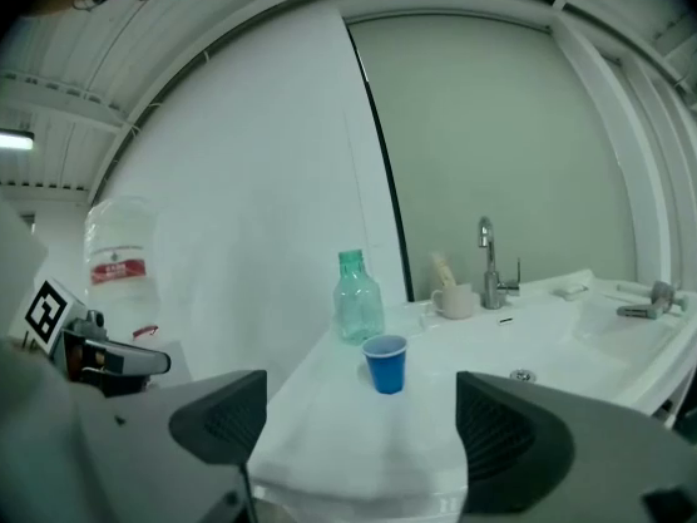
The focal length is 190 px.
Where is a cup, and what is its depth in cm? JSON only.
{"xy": [386, 364], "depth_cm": 25.7}
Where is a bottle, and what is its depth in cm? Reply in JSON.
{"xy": [355, 296], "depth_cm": 47.5}
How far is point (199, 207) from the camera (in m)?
0.73
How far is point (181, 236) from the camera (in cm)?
77.9
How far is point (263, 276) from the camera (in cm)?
68.7
